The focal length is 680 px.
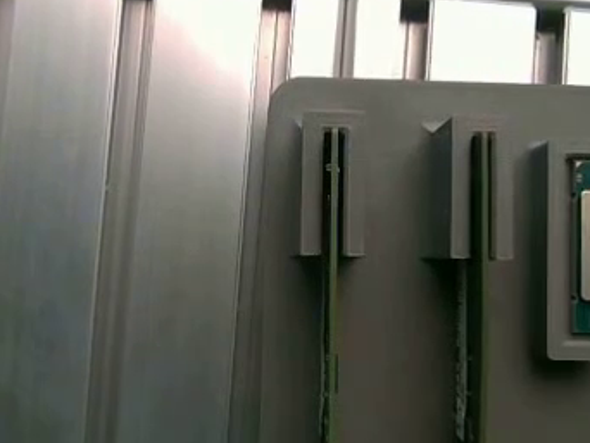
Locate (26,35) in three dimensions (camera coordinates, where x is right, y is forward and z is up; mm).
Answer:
(-77, 195, 53)

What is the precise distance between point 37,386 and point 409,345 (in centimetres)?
10.4

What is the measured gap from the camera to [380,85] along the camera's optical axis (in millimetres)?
189

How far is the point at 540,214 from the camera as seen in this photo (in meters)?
0.179

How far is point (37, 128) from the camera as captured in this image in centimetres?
19.3

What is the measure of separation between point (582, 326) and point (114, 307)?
126mm

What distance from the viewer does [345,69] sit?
0.645 feet

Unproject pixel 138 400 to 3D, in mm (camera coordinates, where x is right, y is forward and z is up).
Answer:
(-43, 189, -50)

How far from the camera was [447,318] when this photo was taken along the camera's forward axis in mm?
184

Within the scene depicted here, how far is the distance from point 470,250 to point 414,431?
0.176 feet

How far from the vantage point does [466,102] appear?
189 millimetres

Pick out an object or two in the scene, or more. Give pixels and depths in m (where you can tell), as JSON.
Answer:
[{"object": "ram", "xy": [332, 328]}, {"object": "grey holder", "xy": [401, 238], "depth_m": 0.185}]

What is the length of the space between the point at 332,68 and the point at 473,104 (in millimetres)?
41

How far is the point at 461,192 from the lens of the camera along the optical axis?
165 millimetres

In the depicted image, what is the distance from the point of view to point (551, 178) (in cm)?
17.7
